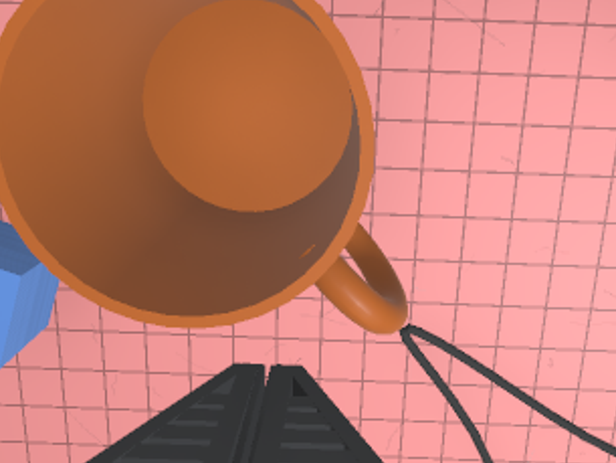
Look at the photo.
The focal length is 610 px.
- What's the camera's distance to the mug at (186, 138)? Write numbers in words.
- Twenty-three centimetres
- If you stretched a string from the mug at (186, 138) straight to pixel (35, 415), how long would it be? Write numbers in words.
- Fourteen centimetres
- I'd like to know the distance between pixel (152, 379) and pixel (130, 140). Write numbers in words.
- Eleven centimetres
